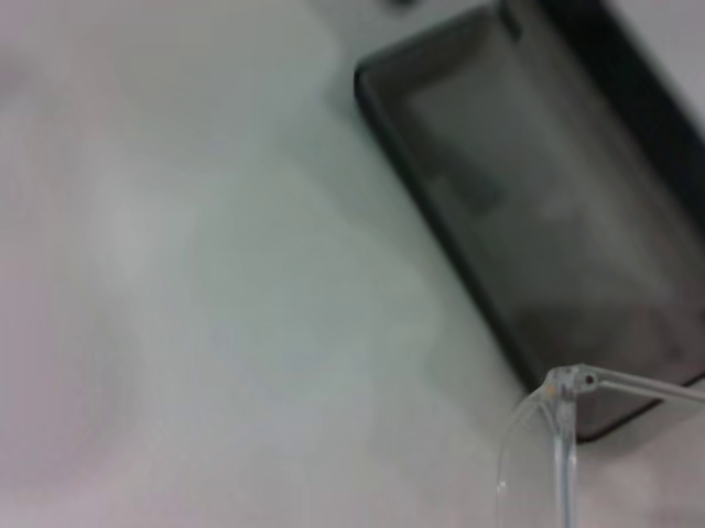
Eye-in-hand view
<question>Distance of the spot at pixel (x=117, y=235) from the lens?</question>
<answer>Roughly 25.8cm</answer>
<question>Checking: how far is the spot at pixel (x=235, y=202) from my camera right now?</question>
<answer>Roughly 26.4cm</answer>
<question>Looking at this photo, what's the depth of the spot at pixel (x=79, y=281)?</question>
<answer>Roughly 25.2cm</answer>
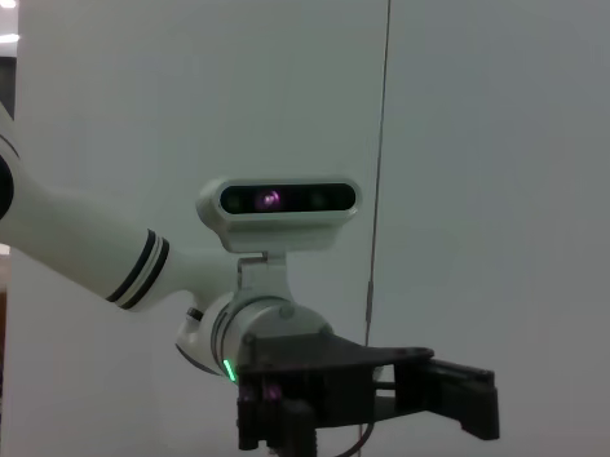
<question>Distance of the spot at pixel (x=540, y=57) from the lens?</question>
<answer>Roughly 79.9cm</answer>
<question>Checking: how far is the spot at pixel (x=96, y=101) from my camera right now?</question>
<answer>Roughly 79.7cm</answer>
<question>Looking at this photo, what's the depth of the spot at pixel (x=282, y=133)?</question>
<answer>Roughly 80.1cm</answer>
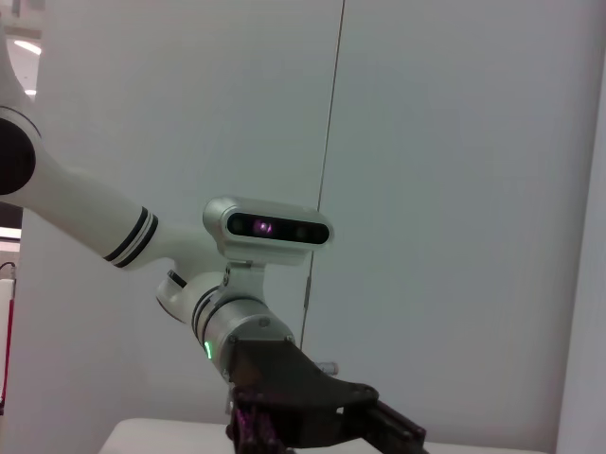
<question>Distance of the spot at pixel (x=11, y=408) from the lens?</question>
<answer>Roughly 73.7cm</answer>
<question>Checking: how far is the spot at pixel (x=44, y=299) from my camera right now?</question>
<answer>Roughly 73.5cm</answer>
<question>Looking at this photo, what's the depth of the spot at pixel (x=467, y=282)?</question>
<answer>Roughly 77.1cm</answer>
